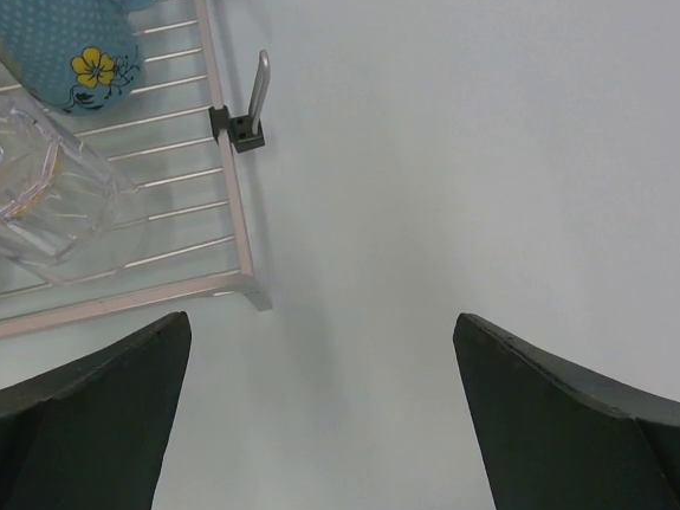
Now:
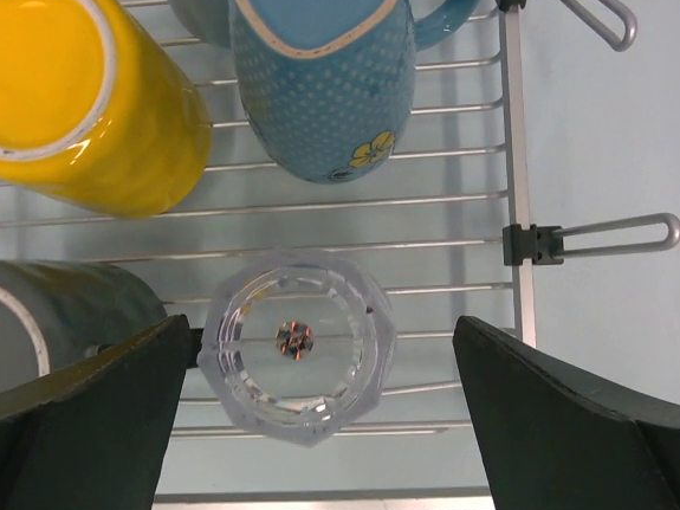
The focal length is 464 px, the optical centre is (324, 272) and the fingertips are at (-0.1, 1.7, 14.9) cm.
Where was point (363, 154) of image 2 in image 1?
[84, 70]
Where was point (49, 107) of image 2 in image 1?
out of view
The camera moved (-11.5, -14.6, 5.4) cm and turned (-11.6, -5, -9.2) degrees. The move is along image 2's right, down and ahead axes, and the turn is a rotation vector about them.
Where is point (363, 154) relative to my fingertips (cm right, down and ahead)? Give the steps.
Match in image 1: (84, 70)
Lens distortion: small
Without the rotation = (84, 70) rotated by (11.6, 5, 9.2) degrees = (152, -81)
Shift in y = -81 - 154 = -235 px
Pixels from centre = -81 - 272 = -353 px
Depth = (focal length × move down - pixels from centre × move ahead) / shift = (464 × (-14.6) - (-353) × 5.4) / (-235) = (-6774.4 - (-1906.2)) / (-235) = -4868.2 / (-235) = 20.7 cm
Right of the camera = (x - centre x) × depth / focal length = (363 - 324) × 20.7 / 464 = 1.7 cm
Down from the camera = (y - centre y) × depth / focal length = (154 - 272) × 20.7 / 464 = -5.3 cm
From the fingertips = (right, down, depth) - fingertips = (1.7, -5.3, 20.7) - (-0.1, 1.7, 14.9) = (1.8, -7.0, 5.8) cm
Would the fingertips close on that exact spot? no
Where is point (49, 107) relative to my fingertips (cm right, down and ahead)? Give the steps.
Match in image 1: out of view, so can't triangulate
Depth by eye ≈ 16.5 cm
Right of the camera ≈ -9.9 cm
Down from the camera ≈ -6.0 cm
From the fingertips = (right, down, depth) - fingertips = (-9.9, -6.0, 16.5) - (-0.1, 1.7, 14.9) = (-9.8, -7.7, 1.6) cm
Would the fingertips close on that exact spot? no
